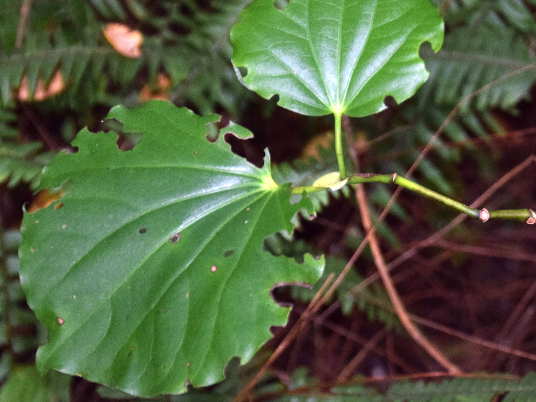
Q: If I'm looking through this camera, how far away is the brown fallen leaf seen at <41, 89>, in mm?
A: 355 mm
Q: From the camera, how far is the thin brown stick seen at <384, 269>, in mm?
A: 345 mm
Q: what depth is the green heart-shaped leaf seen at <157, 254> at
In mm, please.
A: 249 mm
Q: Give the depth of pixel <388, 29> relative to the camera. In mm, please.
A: 264 mm
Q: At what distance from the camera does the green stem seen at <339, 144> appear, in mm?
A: 255 mm
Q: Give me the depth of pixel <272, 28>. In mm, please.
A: 265 mm
